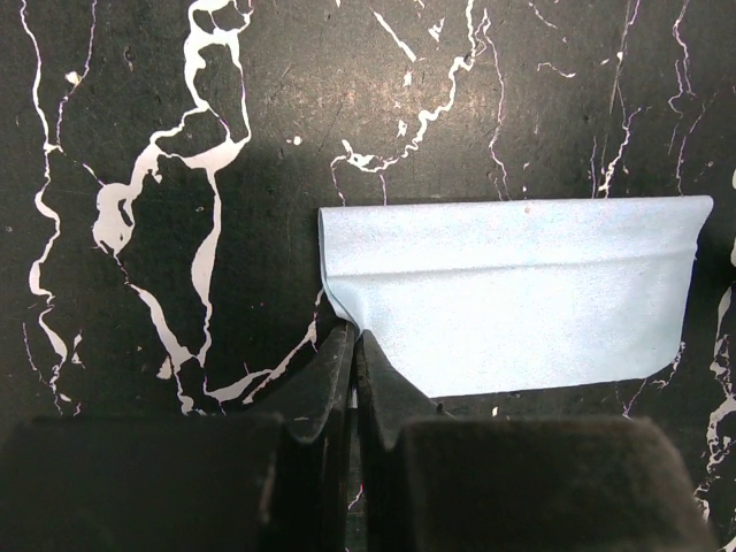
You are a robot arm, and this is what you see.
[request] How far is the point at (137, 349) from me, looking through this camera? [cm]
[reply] 14.0 centimeters
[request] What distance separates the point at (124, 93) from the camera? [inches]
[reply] 4.8 inches
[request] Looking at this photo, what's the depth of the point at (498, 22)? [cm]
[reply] 13.3 centimeters
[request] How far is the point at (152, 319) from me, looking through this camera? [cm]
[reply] 13.9 centimeters
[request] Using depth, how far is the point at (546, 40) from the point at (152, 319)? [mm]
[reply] 149 millimeters
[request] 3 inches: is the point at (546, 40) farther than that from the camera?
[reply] yes
